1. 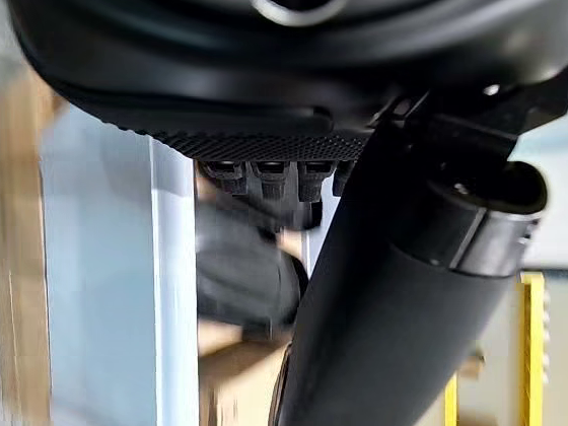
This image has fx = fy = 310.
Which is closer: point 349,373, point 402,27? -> point 402,27
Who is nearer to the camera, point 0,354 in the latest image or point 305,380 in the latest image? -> point 305,380 in the latest image
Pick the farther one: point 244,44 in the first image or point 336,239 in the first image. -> point 336,239 in the first image
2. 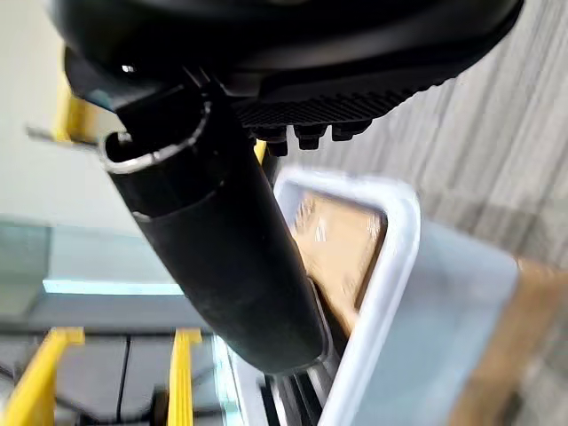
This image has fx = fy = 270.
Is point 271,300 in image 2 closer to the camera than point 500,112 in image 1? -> no
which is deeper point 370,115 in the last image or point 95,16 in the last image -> point 370,115 in the last image
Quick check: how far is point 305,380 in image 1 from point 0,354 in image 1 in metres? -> 0.65
